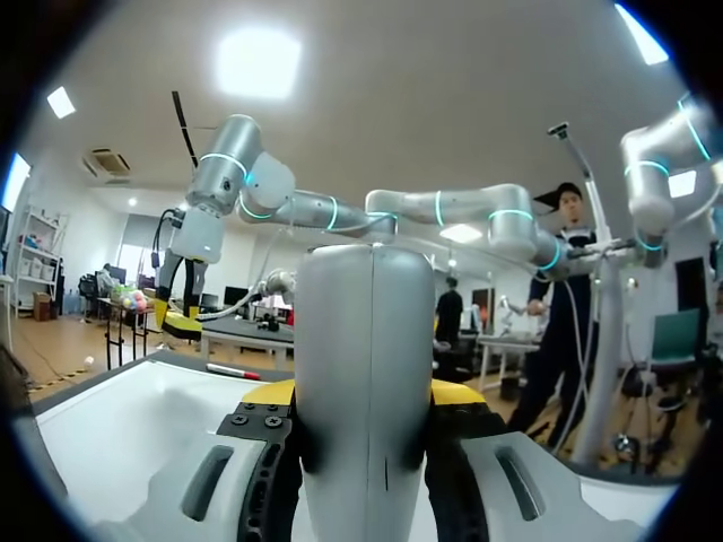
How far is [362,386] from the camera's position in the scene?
68mm

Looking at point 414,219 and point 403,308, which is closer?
point 403,308

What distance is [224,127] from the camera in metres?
0.32

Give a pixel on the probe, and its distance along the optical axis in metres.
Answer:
(364, 374), 0.069 metres

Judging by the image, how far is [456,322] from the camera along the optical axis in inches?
125.82

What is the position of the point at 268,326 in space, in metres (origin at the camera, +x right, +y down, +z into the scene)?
(-0.762, 0.364, 1.708)

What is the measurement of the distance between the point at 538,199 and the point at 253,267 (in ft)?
16.58

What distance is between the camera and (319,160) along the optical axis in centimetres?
253.5

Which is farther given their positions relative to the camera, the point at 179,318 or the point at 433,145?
the point at 433,145

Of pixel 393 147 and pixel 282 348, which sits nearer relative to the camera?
pixel 282 348

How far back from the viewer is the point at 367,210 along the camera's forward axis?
70.4 centimetres

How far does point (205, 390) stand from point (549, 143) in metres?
2.96

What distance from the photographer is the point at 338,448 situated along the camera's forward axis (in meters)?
0.07

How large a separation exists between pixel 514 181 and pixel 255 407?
3245 millimetres

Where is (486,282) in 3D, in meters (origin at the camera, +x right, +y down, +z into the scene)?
(2.603, 0.070, 4.788)

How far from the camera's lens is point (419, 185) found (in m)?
2.87

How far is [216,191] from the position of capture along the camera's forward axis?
31.0 cm

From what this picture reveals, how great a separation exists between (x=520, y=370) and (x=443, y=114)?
353.7cm
